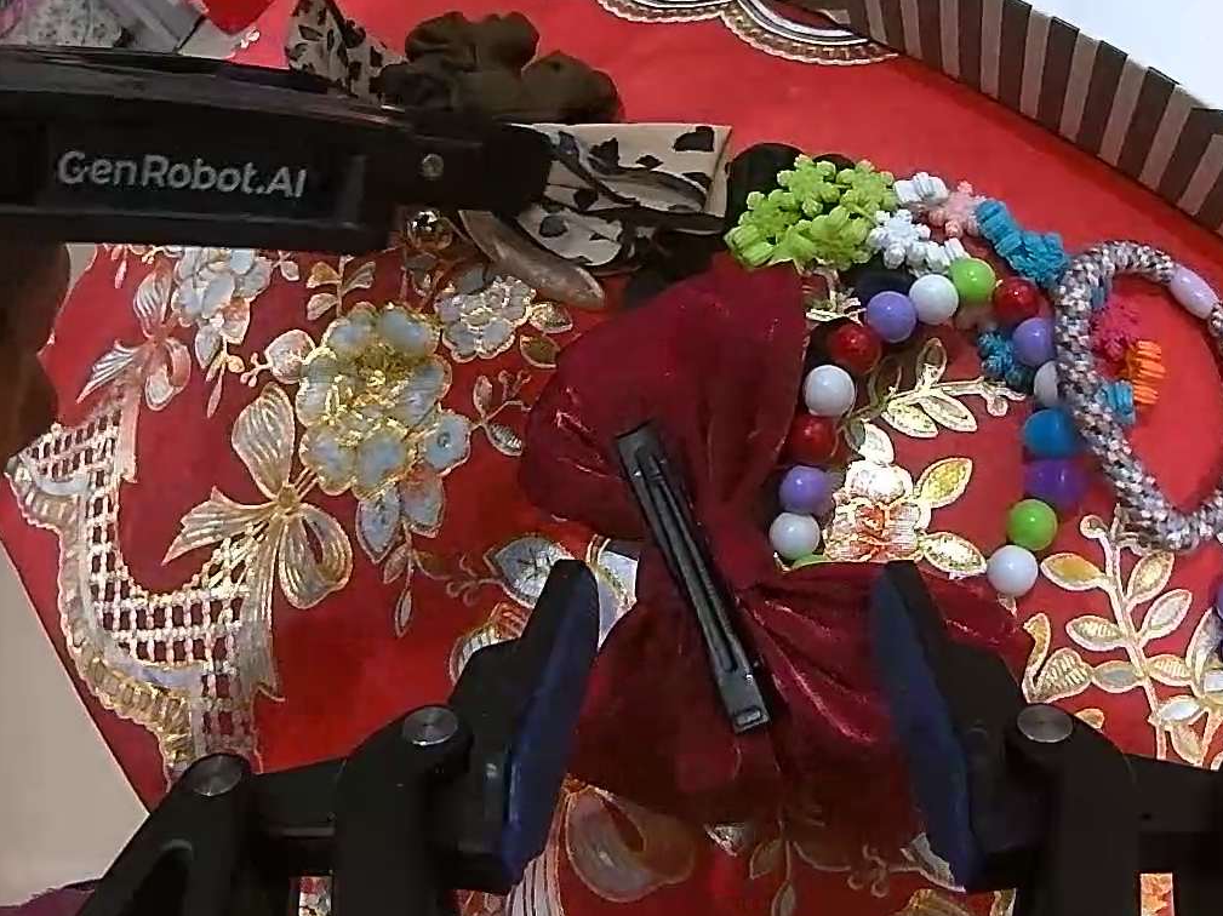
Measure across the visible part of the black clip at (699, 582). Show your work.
True size ~ 5.4 cm
Edge pixels: (635, 429), (762, 731)
Size in pixels = sqrt((762 - 635)**2 + (731 - 429)**2) = 328 px
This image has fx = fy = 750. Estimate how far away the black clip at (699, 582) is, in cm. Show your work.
Distance = focal length * true size / size in pixels = 750 * 5.4 / 328 = 12.3 cm
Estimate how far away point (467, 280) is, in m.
0.181
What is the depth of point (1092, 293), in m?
0.127
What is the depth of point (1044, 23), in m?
0.128
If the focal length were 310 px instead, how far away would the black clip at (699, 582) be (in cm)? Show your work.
Distance = focal length * true size / size in pixels = 310 * 5.4 / 328 = 5.1 cm
